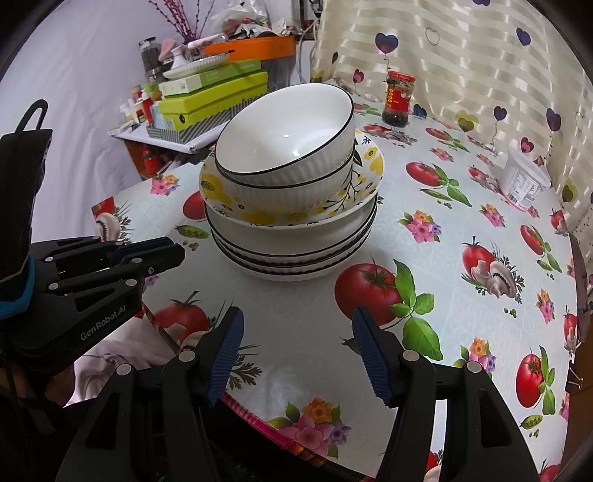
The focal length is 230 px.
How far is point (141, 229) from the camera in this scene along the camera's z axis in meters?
0.28

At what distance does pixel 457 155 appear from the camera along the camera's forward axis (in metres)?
0.38

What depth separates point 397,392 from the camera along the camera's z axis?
6.1 centimetres

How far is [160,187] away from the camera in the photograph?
12.76 inches

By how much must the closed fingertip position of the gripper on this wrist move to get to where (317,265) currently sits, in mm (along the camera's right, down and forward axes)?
(16, -25, 57)

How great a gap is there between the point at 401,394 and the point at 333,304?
0.14m

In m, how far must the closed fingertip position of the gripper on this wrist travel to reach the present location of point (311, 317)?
0.07

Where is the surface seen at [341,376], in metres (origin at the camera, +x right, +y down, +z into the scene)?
(0.037, 0.103, 0.165)

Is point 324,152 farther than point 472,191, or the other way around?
point 472,191

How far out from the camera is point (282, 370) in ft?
0.56

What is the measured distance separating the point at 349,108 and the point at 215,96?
1.494ft

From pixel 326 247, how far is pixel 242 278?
0.10m

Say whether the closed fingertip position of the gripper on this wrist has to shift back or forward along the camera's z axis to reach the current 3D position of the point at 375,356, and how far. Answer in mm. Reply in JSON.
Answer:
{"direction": "back", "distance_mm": 48}

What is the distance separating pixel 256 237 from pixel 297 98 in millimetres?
137

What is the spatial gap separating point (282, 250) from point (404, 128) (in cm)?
48.0

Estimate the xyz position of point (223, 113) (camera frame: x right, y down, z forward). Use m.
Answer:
(-0.180, -0.343, 0.472)

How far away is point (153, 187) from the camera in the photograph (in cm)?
31.6

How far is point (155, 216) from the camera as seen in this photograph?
290 millimetres

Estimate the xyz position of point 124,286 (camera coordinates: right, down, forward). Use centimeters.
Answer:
(-9.2, 1.9, 9.6)

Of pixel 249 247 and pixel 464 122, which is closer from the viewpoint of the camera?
pixel 249 247

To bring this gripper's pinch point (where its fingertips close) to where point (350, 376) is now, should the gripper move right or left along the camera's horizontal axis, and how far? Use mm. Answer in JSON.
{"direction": "right", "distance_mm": 44}

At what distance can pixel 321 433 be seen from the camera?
0.14 meters

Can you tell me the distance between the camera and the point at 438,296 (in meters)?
0.20

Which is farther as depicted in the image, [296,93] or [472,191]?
[472,191]

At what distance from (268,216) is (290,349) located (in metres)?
0.11

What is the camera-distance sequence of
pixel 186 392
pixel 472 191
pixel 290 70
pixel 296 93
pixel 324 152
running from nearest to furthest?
pixel 186 392, pixel 324 152, pixel 296 93, pixel 472 191, pixel 290 70

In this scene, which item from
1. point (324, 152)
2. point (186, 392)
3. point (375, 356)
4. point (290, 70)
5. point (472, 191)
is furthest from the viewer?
point (290, 70)
